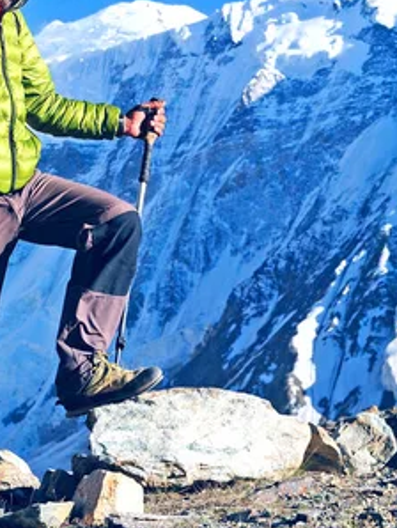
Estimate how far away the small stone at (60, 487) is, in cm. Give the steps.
Endpoints: (40, 483), (78, 483)
Actual size ≈ 26.1 cm
Size in pixels = 78 - 40 = 38 px
Focal length ≈ 1490 px
Depth = focal length * actual size / size in pixels = 1490 * 26.1 / 38 = 1023.4 cm
